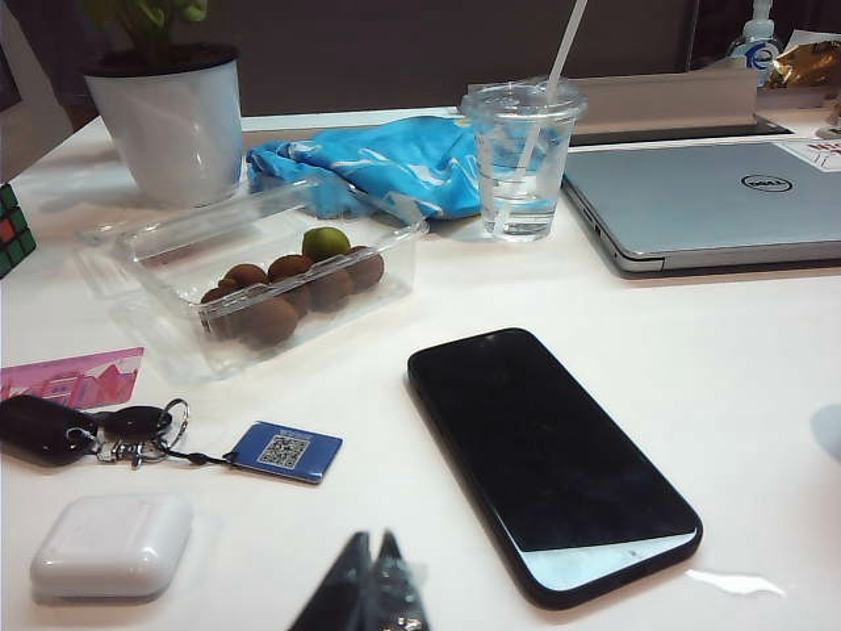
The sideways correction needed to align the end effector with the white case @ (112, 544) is 11.7 cm left.
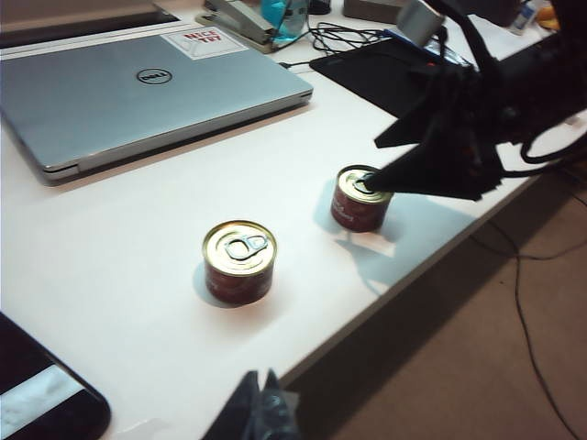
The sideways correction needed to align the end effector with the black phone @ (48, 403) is 13.6 cm left.
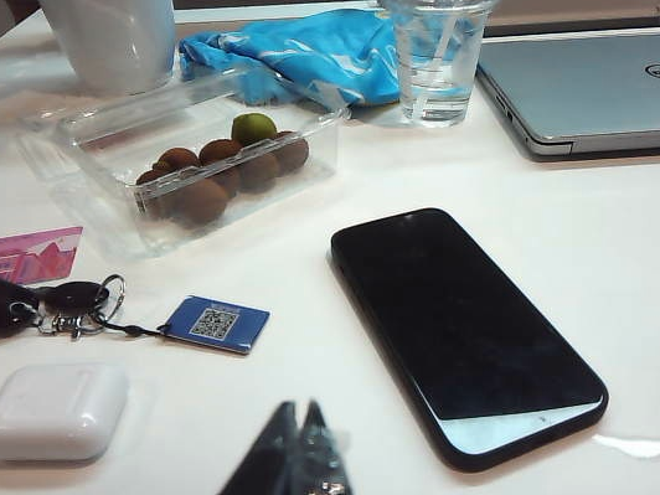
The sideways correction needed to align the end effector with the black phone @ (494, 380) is 7.2 cm right.
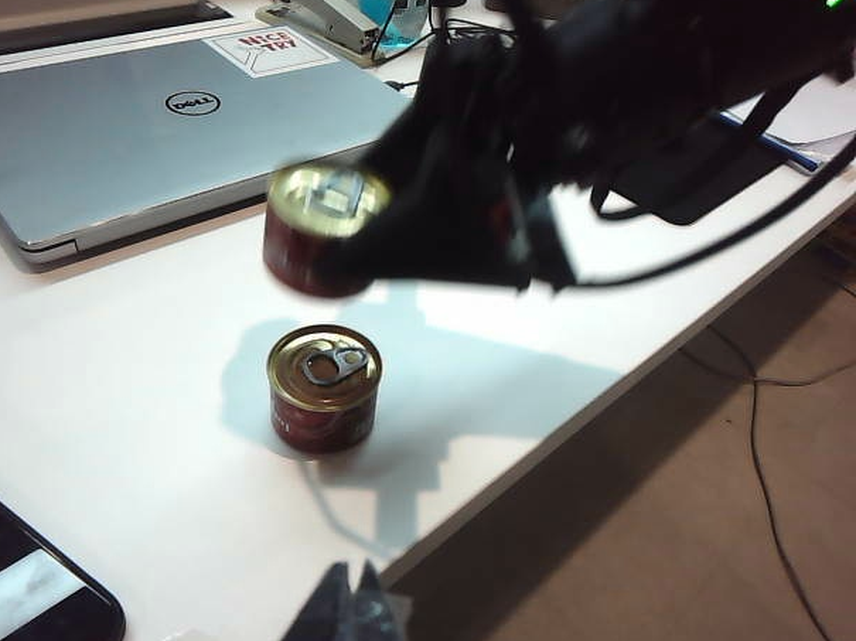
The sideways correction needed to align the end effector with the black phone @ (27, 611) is 13.5 cm left.
